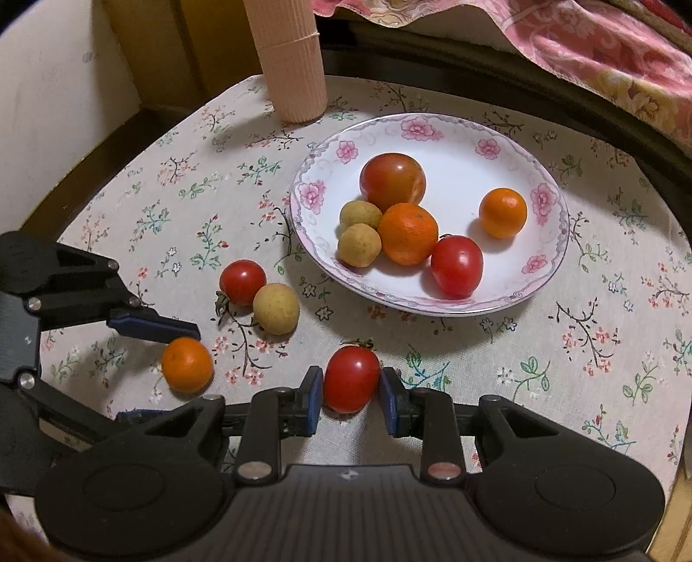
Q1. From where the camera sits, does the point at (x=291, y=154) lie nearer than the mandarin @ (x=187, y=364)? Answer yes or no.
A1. No.

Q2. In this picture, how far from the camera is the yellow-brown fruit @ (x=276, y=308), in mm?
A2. 171 mm.

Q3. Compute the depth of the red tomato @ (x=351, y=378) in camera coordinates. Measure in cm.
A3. 14.2 cm.

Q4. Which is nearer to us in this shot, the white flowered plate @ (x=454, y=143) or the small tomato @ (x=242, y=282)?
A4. The small tomato.

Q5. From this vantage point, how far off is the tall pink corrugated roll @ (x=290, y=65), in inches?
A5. 9.0 in.

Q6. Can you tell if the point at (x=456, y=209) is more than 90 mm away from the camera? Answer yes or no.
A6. Yes.

